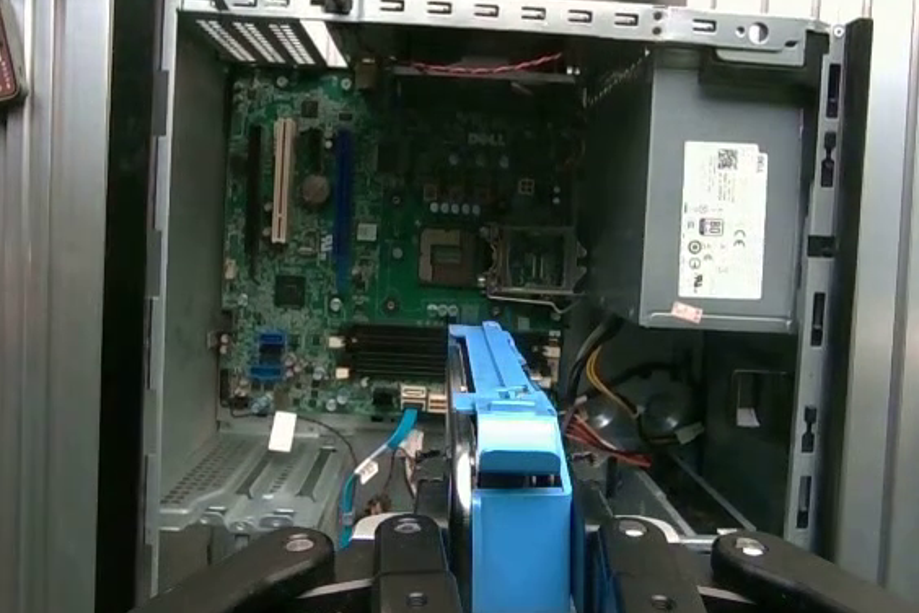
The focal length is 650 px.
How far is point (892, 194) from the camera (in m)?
0.484
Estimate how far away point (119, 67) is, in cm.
29.5
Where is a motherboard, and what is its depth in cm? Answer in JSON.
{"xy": [396, 212], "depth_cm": 45.7}
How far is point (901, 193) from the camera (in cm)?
48.6
